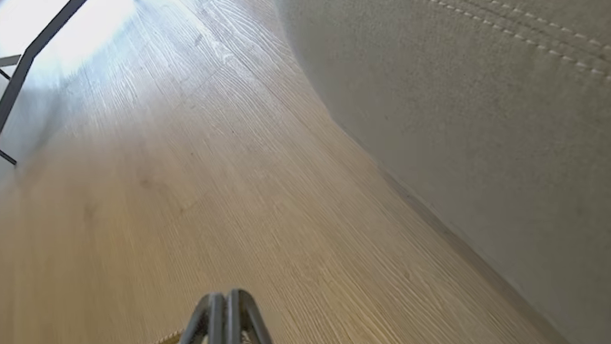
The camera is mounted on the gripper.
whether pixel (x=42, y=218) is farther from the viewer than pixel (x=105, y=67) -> no
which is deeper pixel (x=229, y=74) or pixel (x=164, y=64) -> pixel (x=164, y=64)
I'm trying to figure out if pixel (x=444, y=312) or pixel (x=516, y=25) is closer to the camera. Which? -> pixel (x=516, y=25)
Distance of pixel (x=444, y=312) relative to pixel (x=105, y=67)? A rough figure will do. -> 122 centimetres
